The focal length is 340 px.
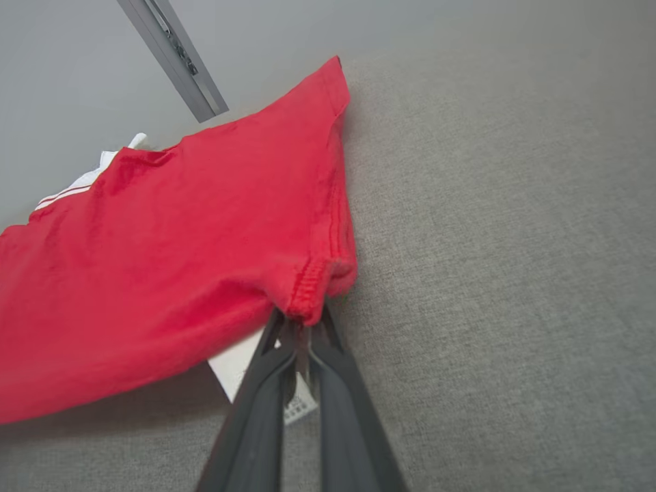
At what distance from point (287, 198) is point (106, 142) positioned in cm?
67.8

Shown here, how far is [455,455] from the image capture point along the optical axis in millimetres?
128

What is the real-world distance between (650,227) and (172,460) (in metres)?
0.254

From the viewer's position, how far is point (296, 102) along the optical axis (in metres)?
0.309

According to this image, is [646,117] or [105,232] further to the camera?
[105,232]

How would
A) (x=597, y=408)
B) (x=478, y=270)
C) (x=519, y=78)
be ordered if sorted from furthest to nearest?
(x=519, y=78)
(x=478, y=270)
(x=597, y=408)

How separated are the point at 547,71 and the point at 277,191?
21.1 centimetres

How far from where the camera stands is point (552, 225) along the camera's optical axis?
17.8 centimetres

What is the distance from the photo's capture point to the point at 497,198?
19.5cm

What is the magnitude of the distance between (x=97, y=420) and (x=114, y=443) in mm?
22

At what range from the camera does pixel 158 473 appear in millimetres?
151

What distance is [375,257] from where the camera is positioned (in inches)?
7.49

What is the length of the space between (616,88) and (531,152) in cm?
7.9

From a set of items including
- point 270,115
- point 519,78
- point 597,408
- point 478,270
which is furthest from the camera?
point 270,115

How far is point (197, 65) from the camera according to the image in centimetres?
62.7

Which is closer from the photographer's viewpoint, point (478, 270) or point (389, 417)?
point (389, 417)

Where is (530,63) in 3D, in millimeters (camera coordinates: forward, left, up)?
(270, -150, 135)

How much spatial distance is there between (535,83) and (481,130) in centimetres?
6.1

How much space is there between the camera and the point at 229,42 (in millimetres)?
605

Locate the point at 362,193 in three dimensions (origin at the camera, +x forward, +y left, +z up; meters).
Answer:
(0.224, -0.021, 0.034)

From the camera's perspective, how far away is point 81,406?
0.187m

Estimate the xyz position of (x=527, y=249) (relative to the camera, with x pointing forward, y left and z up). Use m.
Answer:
(0.173, -0.097, -0.002)

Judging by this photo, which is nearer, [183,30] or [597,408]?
[597,408]
